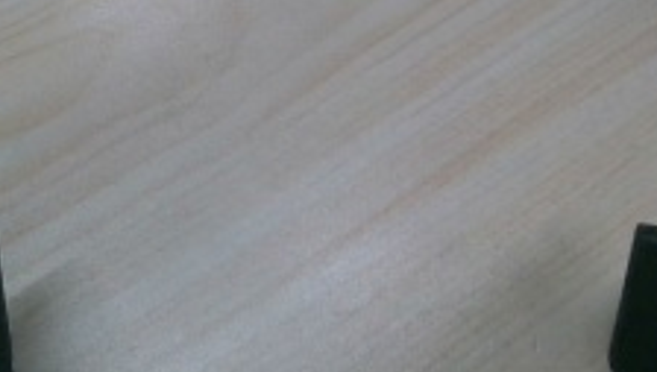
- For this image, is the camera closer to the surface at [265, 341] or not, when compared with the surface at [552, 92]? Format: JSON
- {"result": true}
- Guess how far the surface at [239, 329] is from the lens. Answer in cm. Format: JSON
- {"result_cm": 9.9}
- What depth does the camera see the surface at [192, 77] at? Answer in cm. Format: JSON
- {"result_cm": 12.1}
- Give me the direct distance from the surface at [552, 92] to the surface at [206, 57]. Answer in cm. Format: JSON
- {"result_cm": 6.7}
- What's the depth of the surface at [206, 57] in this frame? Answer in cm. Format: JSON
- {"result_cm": 12.4}
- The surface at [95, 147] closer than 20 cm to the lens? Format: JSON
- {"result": true}
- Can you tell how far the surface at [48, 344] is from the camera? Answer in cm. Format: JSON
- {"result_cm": 9.3}
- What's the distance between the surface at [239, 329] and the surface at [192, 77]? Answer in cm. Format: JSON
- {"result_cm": 5.0}
